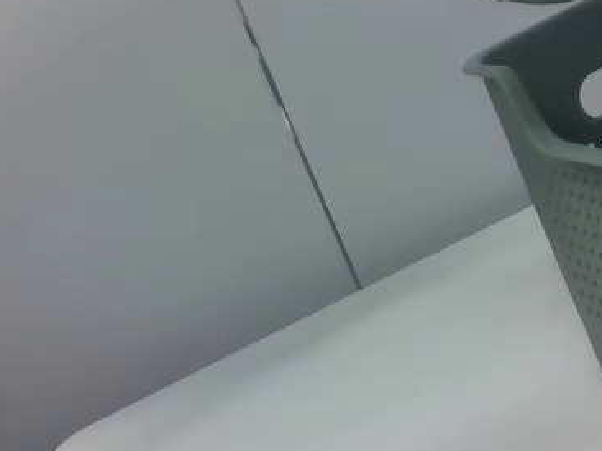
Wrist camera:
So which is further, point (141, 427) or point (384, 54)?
Point (384, 54).

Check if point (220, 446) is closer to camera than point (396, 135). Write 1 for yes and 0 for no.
1

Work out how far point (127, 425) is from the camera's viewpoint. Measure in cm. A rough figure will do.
Approx. 78 centimetres.

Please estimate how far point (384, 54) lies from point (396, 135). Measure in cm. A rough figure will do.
Approx. 8 centimetres.

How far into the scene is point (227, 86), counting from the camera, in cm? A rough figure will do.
Approx. 92 centimetres.

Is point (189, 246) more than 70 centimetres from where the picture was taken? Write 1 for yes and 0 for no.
1

